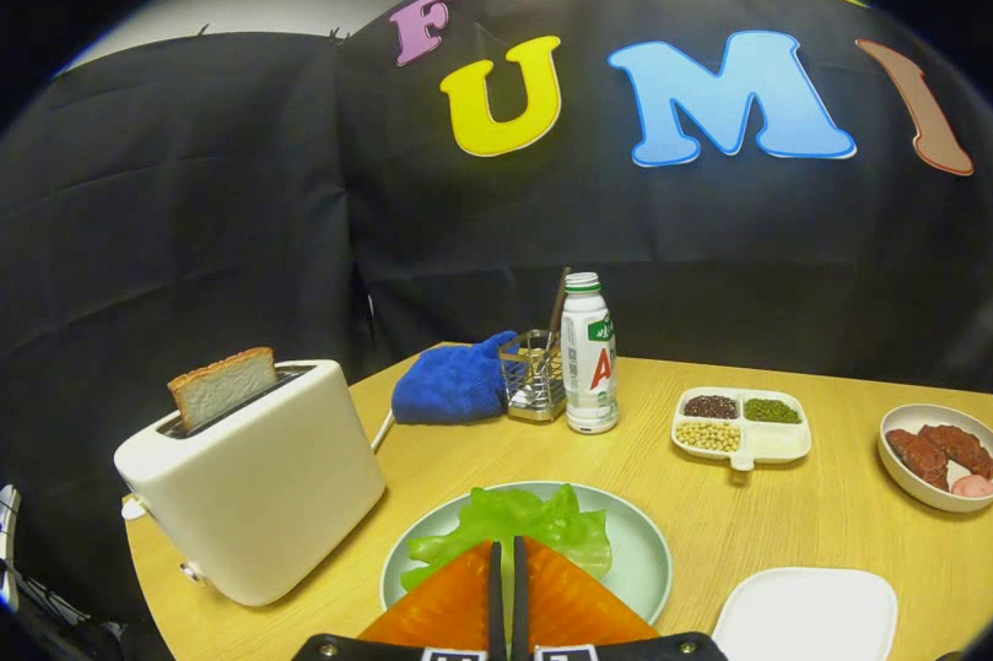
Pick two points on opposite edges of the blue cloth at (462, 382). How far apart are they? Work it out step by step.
Physical size: about 15.9 cm
Edges: (390, 398), (501, 374)
Apparent size = sqrt((501 - 390)^2 + (398 - 374)^2) = 114 px
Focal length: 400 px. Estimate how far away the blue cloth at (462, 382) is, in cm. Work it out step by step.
Distance from the camera = focal length * physical size / apparent size = 400 * 15.9 / 114 = 55.8 cm
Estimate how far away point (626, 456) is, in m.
0.421
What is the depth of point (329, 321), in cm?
106.0
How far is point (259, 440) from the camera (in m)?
0.244
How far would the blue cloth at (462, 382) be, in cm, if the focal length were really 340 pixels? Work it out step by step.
Distance from the camera = focal length * physical size / apparent size = 340 * 15.9 / 114 = 47.4 cm
